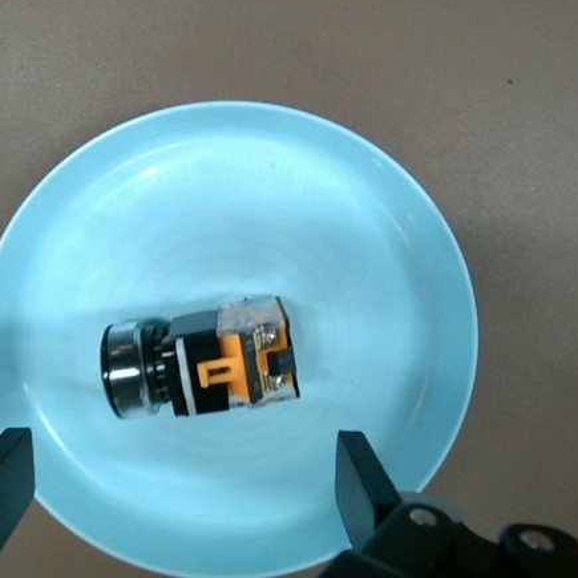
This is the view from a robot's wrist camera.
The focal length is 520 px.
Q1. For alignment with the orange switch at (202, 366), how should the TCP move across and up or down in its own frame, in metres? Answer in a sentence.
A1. The alignment correction needed for the orange switch at (202, 366) in the gripper's frame is 0.006 metres right and 0.027 metres up.

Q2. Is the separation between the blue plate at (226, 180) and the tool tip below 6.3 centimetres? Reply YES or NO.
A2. NO

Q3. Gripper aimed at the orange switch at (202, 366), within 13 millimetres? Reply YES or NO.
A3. NO

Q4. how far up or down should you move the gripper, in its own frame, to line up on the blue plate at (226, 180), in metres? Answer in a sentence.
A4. The up/down move of the end effector in its own frame that lines it up with the blue plate at (226, 180) is 0.091 metres up.

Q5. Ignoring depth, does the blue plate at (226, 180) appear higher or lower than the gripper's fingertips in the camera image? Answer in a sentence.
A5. The blue plate at (226, 180) is higher in the camera image.

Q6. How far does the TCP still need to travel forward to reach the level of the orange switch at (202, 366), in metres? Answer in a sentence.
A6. In the gripper's forward direction, the gap from the tips to the orange switch at (202, 366) measures 0.011 metres.

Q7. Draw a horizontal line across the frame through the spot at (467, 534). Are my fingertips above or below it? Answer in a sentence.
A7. In the frame, the fingertips are above the spot at (467, 534).

